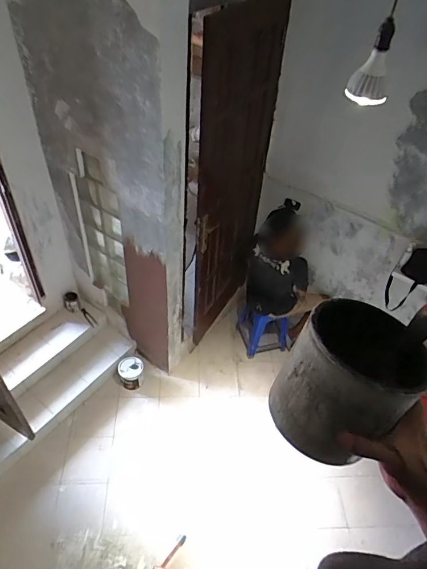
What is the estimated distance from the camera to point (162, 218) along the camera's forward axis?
2.159 m

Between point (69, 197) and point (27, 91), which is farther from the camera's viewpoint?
point (69, 197)

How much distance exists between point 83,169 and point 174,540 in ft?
7.394

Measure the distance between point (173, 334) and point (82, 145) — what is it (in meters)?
1.309

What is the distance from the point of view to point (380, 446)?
39.4cm

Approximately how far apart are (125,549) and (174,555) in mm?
295

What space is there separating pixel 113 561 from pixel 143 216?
1965mm

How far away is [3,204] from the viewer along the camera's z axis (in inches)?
103.25

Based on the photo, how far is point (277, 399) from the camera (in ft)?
1.494

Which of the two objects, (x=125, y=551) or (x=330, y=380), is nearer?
(x=330, y=380)

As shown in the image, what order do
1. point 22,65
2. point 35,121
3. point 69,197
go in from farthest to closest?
point 69,197
point 35,121
point 22,65

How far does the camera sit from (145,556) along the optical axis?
7.962 ft

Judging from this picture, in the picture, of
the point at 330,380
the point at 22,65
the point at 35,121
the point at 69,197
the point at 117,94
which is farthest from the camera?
the point at 69,197

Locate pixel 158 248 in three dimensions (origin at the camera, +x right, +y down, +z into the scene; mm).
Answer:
(-316, -208, 2349)

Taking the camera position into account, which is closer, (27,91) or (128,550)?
(27,91)

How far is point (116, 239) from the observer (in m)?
2.591

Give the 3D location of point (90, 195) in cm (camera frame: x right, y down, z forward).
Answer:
(-75.3, -54.6, 251.5)

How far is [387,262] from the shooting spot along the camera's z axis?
8.481 ft

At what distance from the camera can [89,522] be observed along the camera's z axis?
2.489 meters

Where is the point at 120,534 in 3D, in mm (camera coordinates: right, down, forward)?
(-560, 1504, 2468)

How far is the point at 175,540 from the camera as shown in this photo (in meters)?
2.464

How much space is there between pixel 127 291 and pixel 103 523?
1.476 m

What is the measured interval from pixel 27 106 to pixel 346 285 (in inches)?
88.07
